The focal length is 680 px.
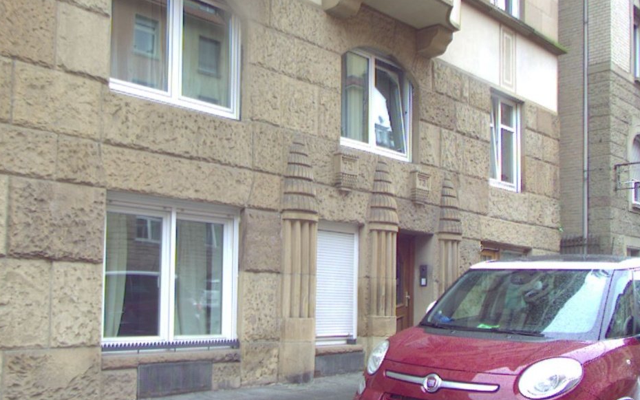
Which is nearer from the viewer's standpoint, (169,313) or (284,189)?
(169,313)

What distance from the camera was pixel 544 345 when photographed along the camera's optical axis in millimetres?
4566

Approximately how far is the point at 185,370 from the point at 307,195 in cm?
278

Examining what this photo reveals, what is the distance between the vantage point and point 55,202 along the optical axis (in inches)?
256

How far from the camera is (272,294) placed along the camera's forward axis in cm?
871

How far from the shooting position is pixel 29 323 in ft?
20.3

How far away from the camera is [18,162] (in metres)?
6.25

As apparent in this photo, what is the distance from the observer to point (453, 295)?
19.6ft

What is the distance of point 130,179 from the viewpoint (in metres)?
7.23

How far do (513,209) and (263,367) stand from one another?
7111 millimetres

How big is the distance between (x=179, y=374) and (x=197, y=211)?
189 centimetres

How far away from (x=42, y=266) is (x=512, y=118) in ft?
36.2

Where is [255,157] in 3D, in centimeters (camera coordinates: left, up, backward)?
(83, 51, -865)

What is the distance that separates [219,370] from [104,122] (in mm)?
3078

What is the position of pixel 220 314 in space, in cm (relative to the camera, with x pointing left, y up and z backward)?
(127, -139, -852)

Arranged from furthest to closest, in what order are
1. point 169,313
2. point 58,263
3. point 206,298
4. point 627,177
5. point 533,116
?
point 627,177, point 533,116, point 206,298, point 169,313, point 58,263

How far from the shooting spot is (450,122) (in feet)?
40.4

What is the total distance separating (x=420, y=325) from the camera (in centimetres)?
544

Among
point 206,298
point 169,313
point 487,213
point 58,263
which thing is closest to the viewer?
point 58,263

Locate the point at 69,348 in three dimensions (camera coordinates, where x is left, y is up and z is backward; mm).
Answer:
(2522, -1426, -6531)

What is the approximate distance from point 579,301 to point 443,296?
1971 mm

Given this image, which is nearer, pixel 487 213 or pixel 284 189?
pixel 284 189

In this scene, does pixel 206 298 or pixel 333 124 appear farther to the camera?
pixel 333 124
